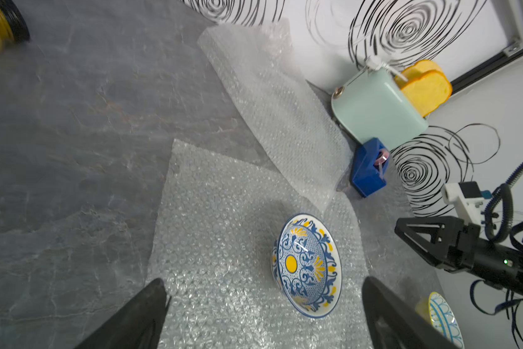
<question>Is the bubble wrap at x=228, y=202 further left than the gripper is? Return a boolean.</question>
<answer>true</answer>
<question>Would the gripper still be short of the bowl at x=305, y=257 after advancing 8 centimetres in the direction it points? Return a boolean.</question>
<answer>true</answer>
<question>Is the bowl at x=305, y=257 found on the right side of the jaws from the camera's view? Return a boolean.</question>
<answer>true</answer>
